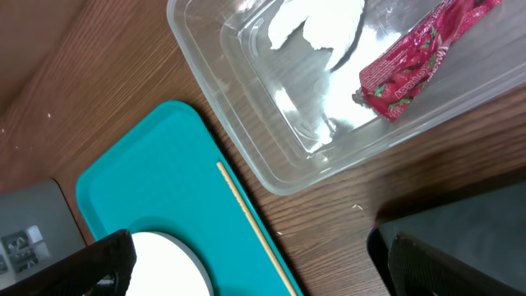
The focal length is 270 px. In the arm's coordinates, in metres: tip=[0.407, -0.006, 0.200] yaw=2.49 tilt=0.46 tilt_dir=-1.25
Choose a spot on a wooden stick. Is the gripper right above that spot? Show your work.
Wooden stick: pixel (219, 164)
Going straight down, the gripper lands at: (334, 148)
Offset right in the picture ~ -0.136 m
Offset up in the picture ~ -0.030 m
Picture right, in the arm's axes = (cos(yaw), sin(yaw)) = (cos(2.49), sin(2.49)) = (-0.795, 0.606)
Picture up, in the arm's axes = (-sin(yaw), cos(yaw)) = (-0.606, -0.795)
Move = offset right * picture right + offset up * picture up = -0.136 * (-0.795, 0.606) + (-0.030) * (-0.606, -0.795) = (0.126, -0.059) m
New position = tip + move = (0.407, -0.006) + (0.126, -0.059) = (0.533, -0.065) m
Length of the move = sqrt(0.126**2 + (-0.059)**2) = 0.139 m
Lined up (within 0.02 m)? 0.139 >= 0.02, so no
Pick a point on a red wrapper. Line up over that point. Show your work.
Red wrapper: pixel (395, 78)
Going straight down, the gripper lands at: (334, 148)
Offset right in the picture ~ 0.051 m
Offset up in the picture ~ 0.069 m
Picture right, in the arm's axes = (cos(yaw), sin(yaw)) = (cos(2.49), sin(2.49)) = (-0.795, 0.606)
Picture up, in the arm's axes = (-sin(yaw), cos(yaw)) = (-0.606, -0.795)
Move = offset right * picture right + offset up * picture up = 0.051 * (-0.795, 0.606) + 0.069 * (-0.606, -0.795) = (-0.082, -0.024) m
New position = tip + move = (0.407, -0.006) + (-0.082, -0.024) = (0.325, -0.030) m
Length of the move = sqrt((-0.082)**2 + (-0.024)**2) = 0.085 m
Already lined up (within 0.02 m)? 0.085 >= 0.02, so no
